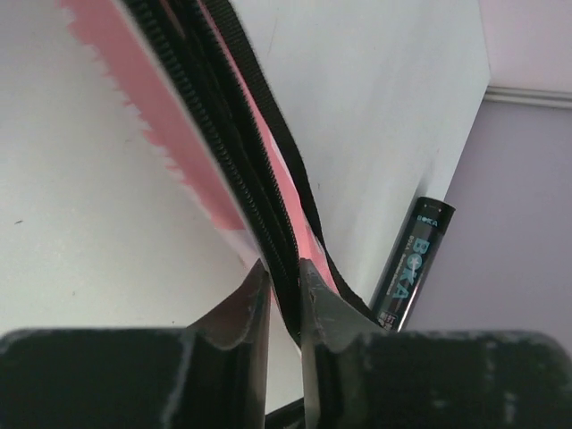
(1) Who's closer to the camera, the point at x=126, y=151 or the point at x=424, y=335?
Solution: The point at x=424, y=335.
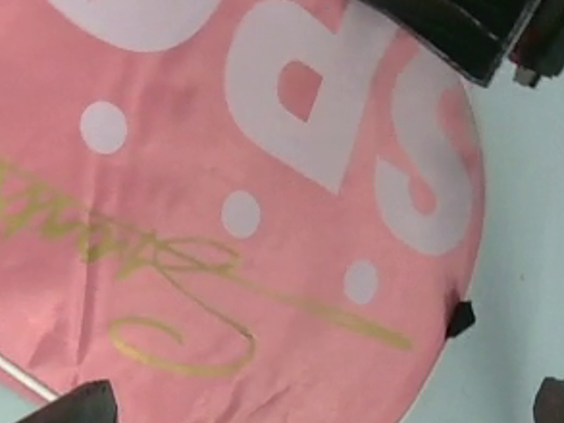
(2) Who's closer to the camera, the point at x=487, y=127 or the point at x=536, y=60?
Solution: The point at x=536, y=60.
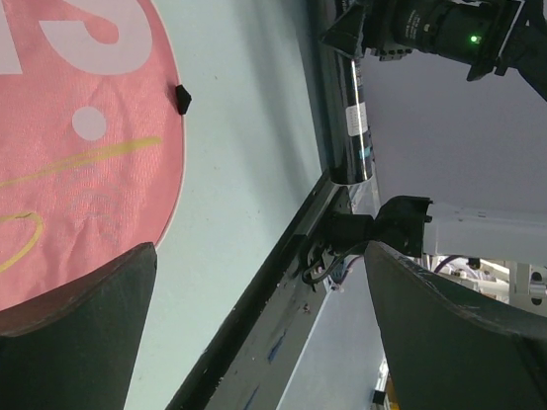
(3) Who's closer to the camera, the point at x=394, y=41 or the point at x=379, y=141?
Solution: The point at x=394, y=41.
